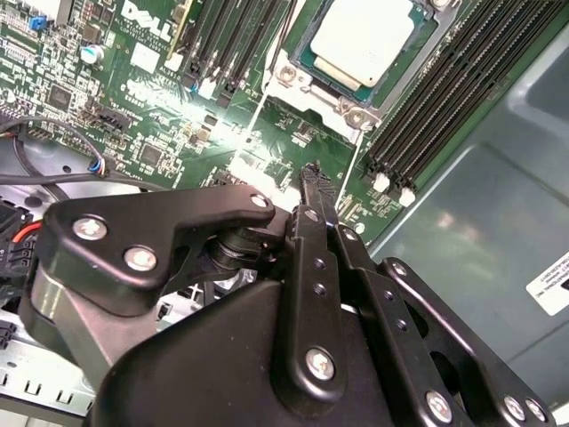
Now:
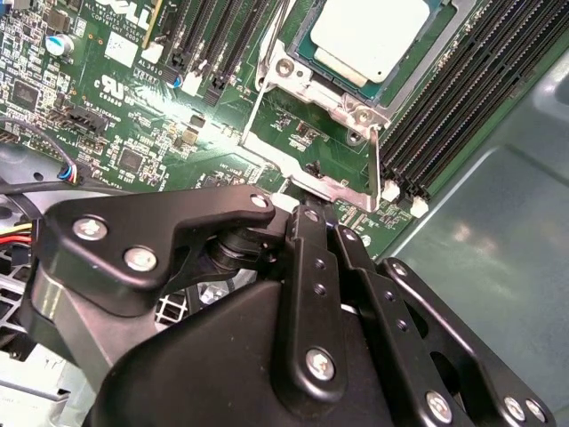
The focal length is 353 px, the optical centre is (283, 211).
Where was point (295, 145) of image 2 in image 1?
[297, 141]
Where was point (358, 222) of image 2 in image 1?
[353, 211]
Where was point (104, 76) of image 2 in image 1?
[129, 81]
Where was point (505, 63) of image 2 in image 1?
[481, 70]
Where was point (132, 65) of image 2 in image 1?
[154, 71]
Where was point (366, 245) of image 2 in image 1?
[361, 234]
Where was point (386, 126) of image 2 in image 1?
[377, 125]
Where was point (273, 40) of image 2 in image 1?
[277, 50]
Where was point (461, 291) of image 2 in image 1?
[441, 269]
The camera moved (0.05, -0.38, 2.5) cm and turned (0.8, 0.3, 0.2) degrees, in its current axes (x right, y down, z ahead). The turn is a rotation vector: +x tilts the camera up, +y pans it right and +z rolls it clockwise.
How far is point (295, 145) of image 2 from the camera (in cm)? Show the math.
Same point in image 1: (297, 141)
Lens distortion: small
With the camera's turn undone = (297, 141) rotated by (-0.8, -0.3, -0.2) degrees = (295, 146)
Shift in y = 146 − 145 = 1 px, too small to triangulate
Depth ≈ 19.3 cm
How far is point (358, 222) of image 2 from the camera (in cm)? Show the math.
Same point in image 1: (353, 211)
Lens distortion: small
With the camera's turn undone = (353, 211) rotated by (-0.8, -0.3, -0.2) degrees = (351, 216)
Shift in x = 351 − 358 = -7 px, too small to triangulate
Depth ≈ 21.9 cm
